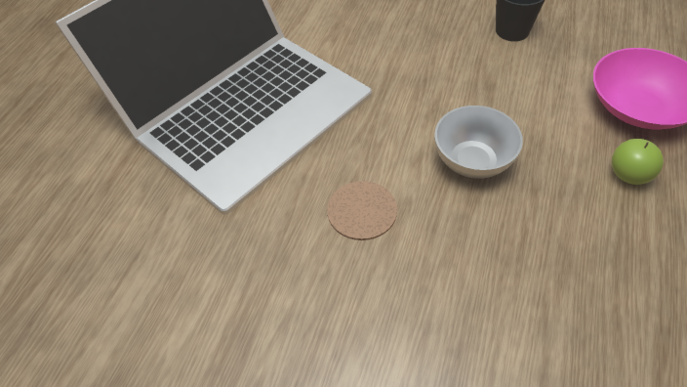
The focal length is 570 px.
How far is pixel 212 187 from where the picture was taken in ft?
2.523

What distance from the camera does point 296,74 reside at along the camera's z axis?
89.4cm

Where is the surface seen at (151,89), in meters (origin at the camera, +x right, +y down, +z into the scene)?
(-0.282, -0.153, 0.828)

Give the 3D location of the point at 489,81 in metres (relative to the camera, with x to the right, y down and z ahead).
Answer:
(0.229, -0.175, 0.884)

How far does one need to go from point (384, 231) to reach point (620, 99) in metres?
0.424

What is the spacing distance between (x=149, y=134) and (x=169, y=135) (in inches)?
1.18

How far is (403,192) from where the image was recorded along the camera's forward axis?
0.765m

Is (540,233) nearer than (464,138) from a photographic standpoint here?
Yes

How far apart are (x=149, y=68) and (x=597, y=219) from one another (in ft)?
2.136

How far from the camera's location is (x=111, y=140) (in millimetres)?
846

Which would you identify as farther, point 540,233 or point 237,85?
point 237,85

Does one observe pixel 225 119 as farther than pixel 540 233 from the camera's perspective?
Yes

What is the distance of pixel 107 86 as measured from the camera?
78.9 cm

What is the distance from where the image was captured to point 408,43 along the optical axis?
37.29 inches

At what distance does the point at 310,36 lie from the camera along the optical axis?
38.16 inches

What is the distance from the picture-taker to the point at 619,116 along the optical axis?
788 millimetres

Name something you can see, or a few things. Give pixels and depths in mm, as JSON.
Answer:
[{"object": "coaster", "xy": [362, 210], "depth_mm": 745}, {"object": "bowl", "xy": [651, 88], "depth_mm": 853}, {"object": "cup", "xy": [515, 15], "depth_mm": 888}]

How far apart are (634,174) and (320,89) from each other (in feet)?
1.494
